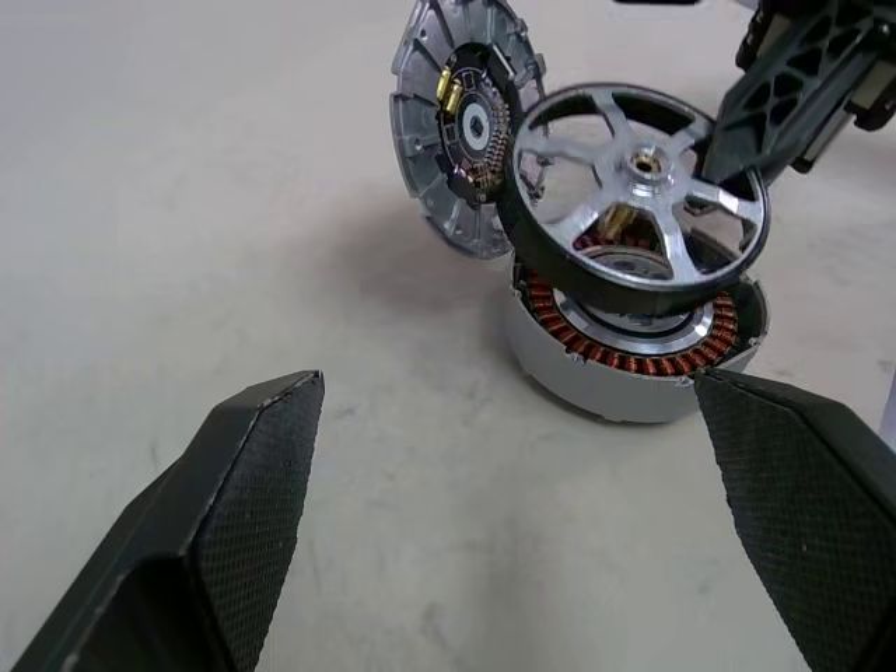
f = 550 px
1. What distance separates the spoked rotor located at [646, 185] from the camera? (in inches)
6 inches
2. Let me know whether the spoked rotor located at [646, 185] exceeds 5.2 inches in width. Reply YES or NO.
NO
